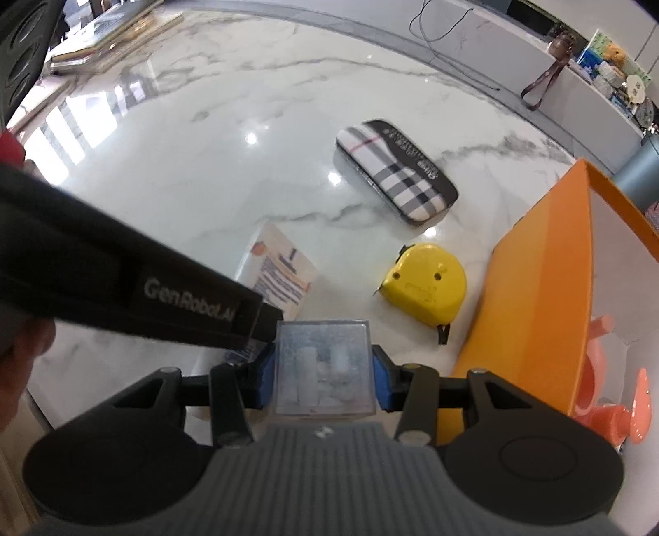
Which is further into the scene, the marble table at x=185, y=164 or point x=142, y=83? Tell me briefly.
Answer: Point x=142, y=83, I'd say.
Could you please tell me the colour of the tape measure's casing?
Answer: Yellow
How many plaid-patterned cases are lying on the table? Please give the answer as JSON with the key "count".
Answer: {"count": 1}
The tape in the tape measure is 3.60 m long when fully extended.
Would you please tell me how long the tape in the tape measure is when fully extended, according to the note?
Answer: 3.60 m
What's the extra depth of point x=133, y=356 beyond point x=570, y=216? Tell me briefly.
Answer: Around 5.2 centimetres, I think.
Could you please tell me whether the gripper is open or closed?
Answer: The gripper is partly open, with its fingers on either side of a small clear box.
